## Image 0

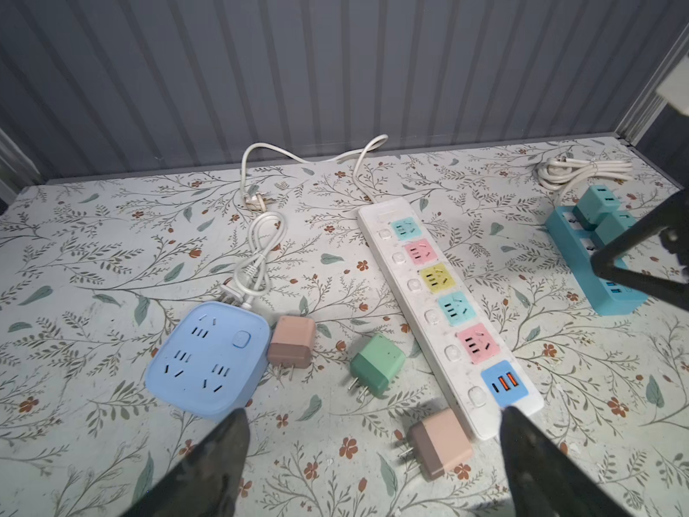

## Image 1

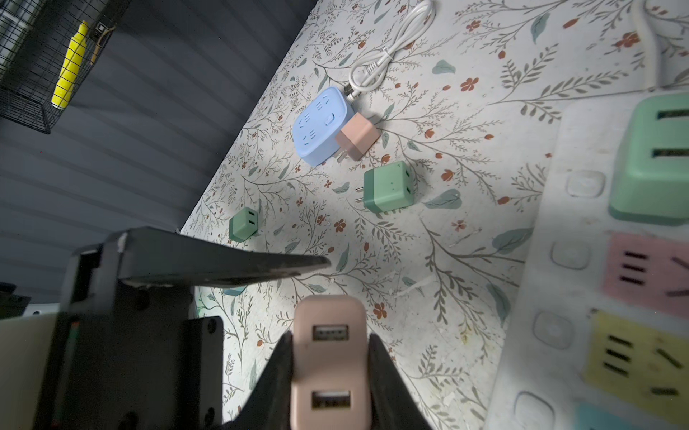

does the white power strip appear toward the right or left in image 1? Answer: right
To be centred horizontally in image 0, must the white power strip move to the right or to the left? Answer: left
